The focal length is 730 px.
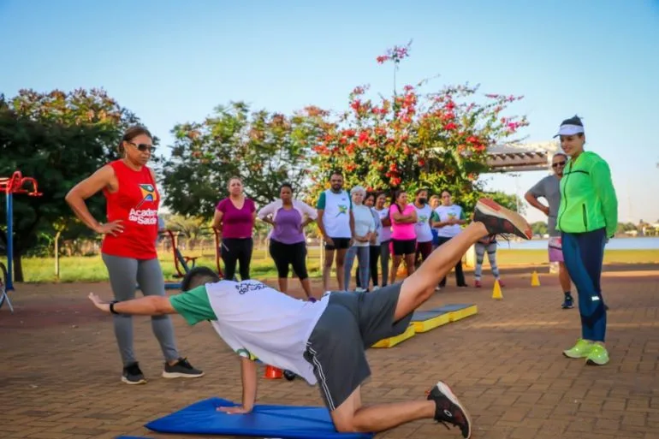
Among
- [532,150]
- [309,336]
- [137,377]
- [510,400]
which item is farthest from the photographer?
[532,150]

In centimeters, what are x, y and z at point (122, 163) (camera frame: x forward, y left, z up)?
(603, 171, 46)

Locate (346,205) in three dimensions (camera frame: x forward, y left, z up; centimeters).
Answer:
(1193, -27, 22)

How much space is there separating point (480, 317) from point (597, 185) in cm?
394

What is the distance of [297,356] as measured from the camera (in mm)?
4062

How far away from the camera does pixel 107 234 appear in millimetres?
5902

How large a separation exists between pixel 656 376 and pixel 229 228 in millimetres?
6249

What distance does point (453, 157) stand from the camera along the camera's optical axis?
18891 mm

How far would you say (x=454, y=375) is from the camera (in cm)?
593

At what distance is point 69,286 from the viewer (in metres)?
19.2

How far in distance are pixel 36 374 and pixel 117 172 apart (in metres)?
2.01

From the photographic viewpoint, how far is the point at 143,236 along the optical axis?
602 centimetres

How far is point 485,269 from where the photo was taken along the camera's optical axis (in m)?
23.5

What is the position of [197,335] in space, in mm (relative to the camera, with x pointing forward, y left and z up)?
(9031, 1640, -1433)

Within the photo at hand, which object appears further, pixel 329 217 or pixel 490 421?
pixel 329 217

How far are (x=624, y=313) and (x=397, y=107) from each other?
10898mm

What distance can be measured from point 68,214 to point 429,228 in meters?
12.7

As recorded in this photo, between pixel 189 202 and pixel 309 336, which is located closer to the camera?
pixel 309 336

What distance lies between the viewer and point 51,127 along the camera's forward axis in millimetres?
22969

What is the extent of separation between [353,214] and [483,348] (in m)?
5.37

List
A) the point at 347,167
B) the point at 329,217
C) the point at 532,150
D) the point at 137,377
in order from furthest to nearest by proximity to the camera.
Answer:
the point at 532,150
the point at 347,167
the point at 329,217
the point at 137,377

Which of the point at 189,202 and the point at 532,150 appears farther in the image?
the point at 189,202

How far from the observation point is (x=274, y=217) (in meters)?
11.0
